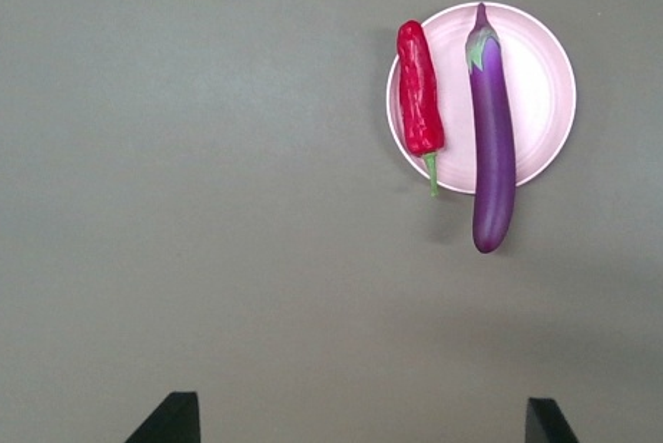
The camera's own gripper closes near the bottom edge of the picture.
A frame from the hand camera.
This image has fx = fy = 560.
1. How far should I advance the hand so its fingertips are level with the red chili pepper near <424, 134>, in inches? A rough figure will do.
16 in.
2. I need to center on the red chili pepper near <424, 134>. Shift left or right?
Right.
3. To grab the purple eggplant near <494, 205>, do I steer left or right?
Right.
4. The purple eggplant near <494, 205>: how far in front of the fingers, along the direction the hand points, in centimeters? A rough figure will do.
39 cm.
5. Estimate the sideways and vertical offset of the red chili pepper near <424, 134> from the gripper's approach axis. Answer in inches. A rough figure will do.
1 in to the right and 4 in up.
